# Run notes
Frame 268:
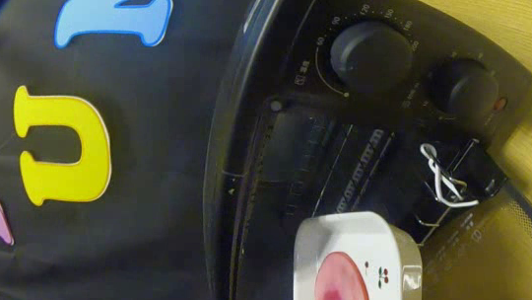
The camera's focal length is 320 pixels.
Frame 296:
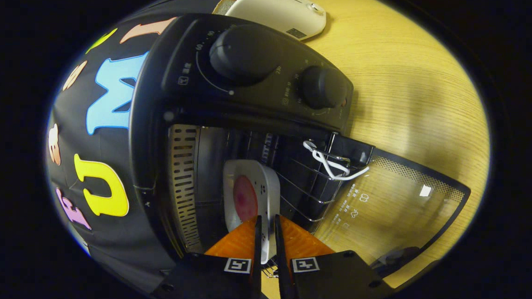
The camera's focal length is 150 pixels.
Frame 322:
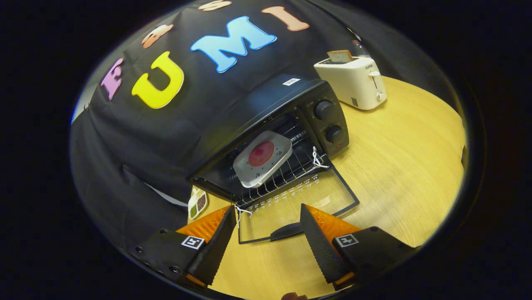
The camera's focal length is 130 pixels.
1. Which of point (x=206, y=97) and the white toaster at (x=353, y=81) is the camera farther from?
point (x=206, y=97)
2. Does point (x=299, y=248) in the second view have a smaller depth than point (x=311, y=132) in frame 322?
yes
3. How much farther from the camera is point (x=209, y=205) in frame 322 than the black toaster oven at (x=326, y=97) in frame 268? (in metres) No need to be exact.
0.27 m
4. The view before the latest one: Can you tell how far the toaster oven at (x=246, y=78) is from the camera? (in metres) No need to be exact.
0.07 m
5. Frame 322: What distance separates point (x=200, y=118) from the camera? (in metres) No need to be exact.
0.56 m
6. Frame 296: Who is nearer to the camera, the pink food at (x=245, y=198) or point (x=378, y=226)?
point (x=378, y=226)
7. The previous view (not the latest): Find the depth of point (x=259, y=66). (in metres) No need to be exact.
0.06 m
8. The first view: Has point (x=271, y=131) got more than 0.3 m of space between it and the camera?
no
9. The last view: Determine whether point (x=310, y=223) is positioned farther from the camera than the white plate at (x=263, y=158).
no
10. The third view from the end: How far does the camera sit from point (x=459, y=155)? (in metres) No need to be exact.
0.17 m
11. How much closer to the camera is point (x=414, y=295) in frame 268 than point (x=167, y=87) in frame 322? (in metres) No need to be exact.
0.31 m
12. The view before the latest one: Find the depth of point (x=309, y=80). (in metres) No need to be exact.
0.09 m
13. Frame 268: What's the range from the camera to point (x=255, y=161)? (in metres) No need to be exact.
0.17 m
